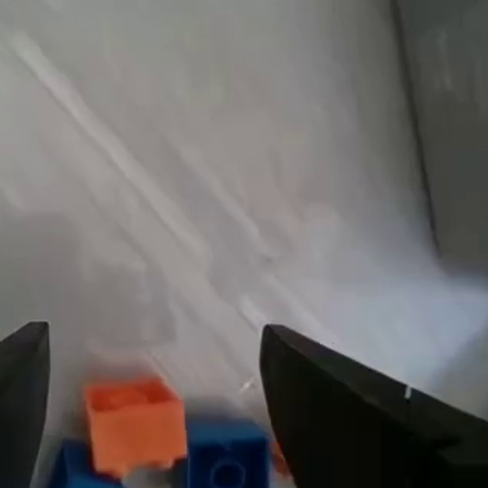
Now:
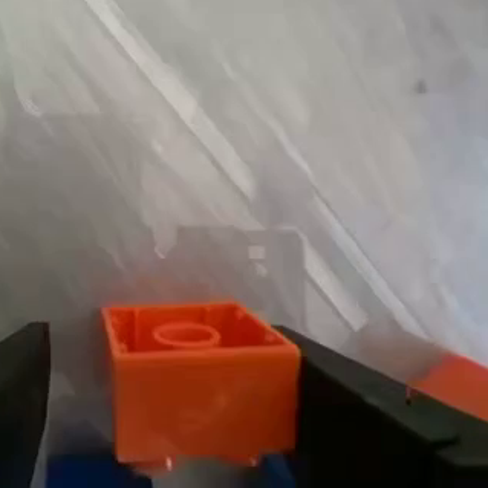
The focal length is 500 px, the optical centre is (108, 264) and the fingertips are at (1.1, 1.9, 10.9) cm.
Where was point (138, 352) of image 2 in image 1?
[103, 411]
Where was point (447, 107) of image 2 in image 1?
[287, 272]
